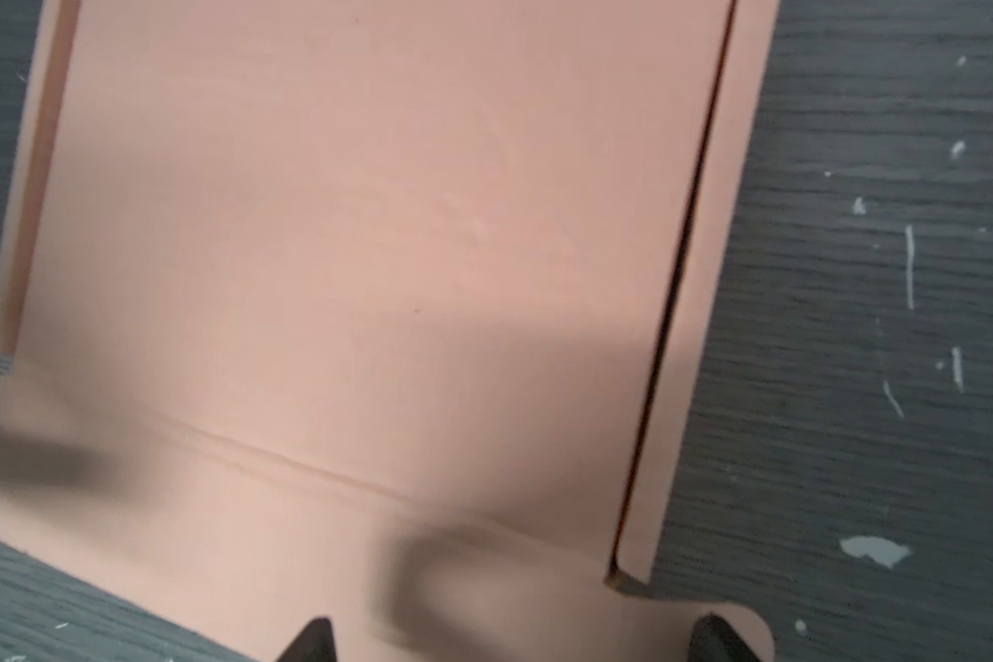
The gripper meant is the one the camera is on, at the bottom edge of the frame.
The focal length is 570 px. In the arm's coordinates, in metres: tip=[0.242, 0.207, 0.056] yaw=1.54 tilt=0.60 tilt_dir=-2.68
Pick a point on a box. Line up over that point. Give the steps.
Box: pixel (382, 149)
Spot straight below the gripper: (511, 646)
Offset right in the image ≈ -0.023 m
Offset up in the image ≈ 0.080 m
Image right, in the arm's axes = (cos(yaw), sin(yaw)) = (cos(1.54), sin(1.54)) = (0.031, 1.000)
Image up, in the arm's axes = (-sin(yaw), cos(yaw)) = (-1.000, 0.031)
Move = offset right × image right + offset up × image up = -0.023 × (0.031, 1.000) + 0.080 × (-1.000, 0.031) = (-0.081, -0.021) m
Target = tip + move = (0.242, 0.207) + (-0.081, -0.021) = (0.161, 0.186) m
Distance to move = √((-0.081)² + (-0.021)²) = 0.084 m
Lined up to begin with (within 0.02 m)? 0.084 ≥ 0.02, so no
